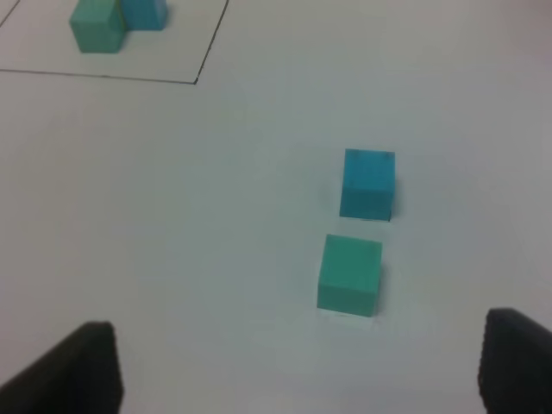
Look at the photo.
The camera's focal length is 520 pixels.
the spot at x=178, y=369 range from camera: 35.8 cm
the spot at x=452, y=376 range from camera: 35.3 cm
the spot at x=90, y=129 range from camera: 50.3 cm
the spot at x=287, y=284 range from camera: 39.7 cm
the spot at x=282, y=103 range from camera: 52.3 cm
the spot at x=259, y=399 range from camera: 34.5 cm
